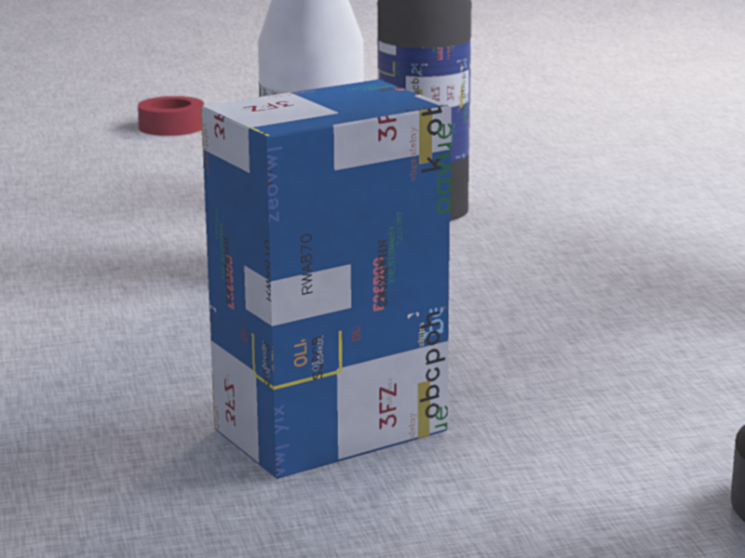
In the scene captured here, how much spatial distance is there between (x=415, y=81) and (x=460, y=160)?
0.063m

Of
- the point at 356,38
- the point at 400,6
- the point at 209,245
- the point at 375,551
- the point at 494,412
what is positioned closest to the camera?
the point at 375,551

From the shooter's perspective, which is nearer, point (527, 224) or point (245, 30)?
point (527, 224)

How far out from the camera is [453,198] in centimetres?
107.2

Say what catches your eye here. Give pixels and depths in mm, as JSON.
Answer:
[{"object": "box", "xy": [328, 271], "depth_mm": 719}]

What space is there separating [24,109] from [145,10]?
0.405 m

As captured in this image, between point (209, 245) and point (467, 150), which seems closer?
point (209, 245)

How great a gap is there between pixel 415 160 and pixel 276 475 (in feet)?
0.500

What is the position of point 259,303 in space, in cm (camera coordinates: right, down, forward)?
(-4.9, 1.1, 71.8)

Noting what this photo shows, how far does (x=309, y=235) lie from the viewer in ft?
2.325

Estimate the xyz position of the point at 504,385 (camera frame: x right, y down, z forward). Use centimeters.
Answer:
(6.6, 5.3, 83.3)

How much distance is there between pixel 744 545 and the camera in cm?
68.2

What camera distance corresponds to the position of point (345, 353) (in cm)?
73.8

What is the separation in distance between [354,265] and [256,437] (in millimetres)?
91

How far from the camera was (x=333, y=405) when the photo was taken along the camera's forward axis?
743 mm

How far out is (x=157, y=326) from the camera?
90.8cm

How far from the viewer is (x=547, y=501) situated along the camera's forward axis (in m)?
0.718

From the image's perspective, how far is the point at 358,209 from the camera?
2.356 ft
